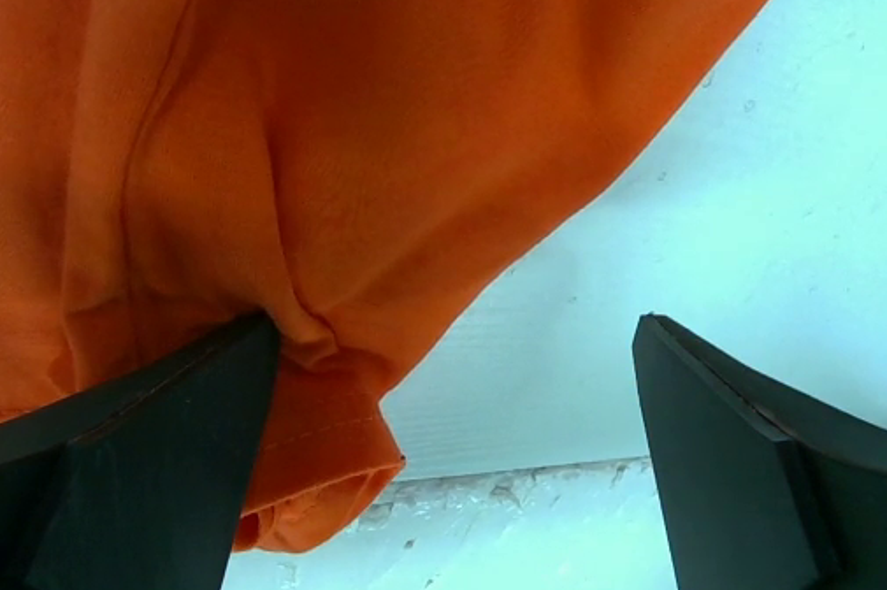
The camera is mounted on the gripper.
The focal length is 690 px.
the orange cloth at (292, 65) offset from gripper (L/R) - left: 0.026m
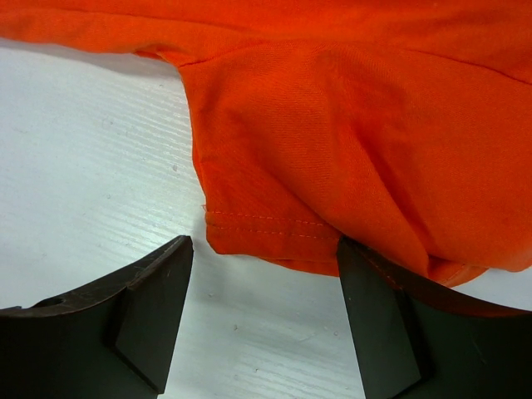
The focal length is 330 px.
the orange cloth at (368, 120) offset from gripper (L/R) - right: 0.044m
